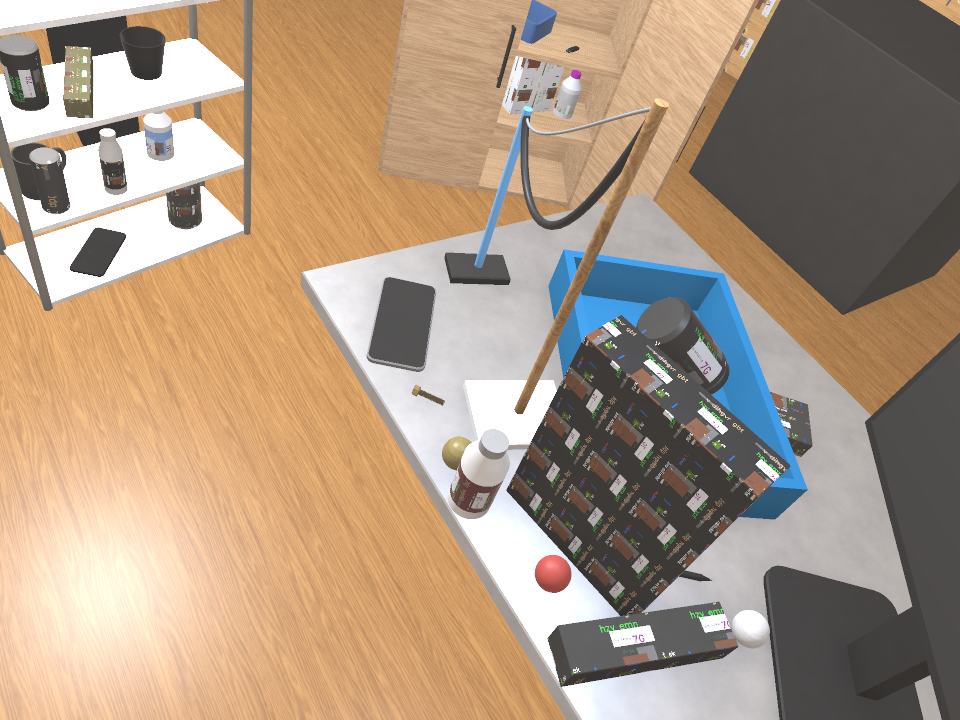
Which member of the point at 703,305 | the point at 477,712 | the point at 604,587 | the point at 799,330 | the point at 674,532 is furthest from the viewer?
the point at 799,330

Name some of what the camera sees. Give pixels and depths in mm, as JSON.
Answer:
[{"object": "bottle", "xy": [479, 475], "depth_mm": 781}, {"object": "ball", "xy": [553, 573], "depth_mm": 784}]

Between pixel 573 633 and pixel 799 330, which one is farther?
pixel 799 330

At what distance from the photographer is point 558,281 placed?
3.582 feet

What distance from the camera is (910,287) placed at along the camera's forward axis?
2581mm

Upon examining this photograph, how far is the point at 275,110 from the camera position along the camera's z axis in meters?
2.369

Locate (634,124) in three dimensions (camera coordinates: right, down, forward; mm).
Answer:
(428, -653, 2056)

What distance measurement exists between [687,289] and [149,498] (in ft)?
3.534

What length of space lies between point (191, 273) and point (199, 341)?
22.5 centimetres

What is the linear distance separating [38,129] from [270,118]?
1001mm

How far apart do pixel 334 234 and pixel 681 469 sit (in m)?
1.583

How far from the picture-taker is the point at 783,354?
1.166 metres

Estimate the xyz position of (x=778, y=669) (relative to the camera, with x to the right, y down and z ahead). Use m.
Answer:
(0.324, 0.336, 0.805)

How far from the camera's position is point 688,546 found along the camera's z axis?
687mm

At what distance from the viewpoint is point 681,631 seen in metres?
0.775

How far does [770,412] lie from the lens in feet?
3.167

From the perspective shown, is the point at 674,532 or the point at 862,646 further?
the point at 862,646

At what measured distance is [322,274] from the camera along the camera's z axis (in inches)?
40.96
